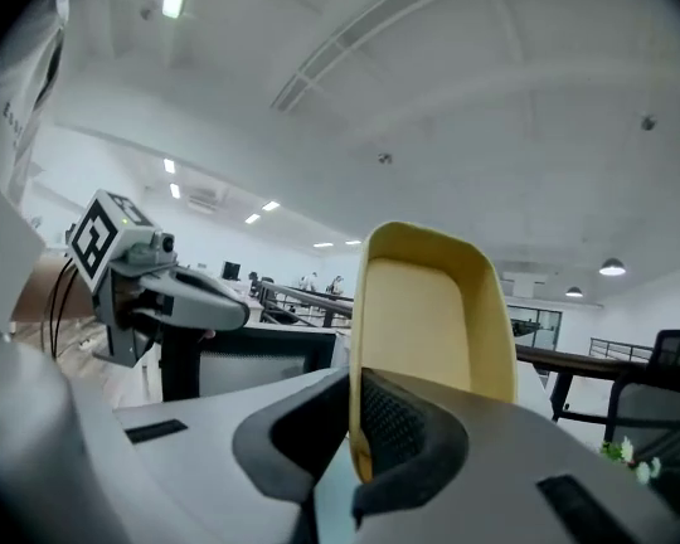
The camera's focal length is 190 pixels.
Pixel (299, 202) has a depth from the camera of 2.8m.
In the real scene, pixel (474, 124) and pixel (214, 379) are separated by 3.4m, point to point.
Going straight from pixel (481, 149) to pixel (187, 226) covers 7.9m.
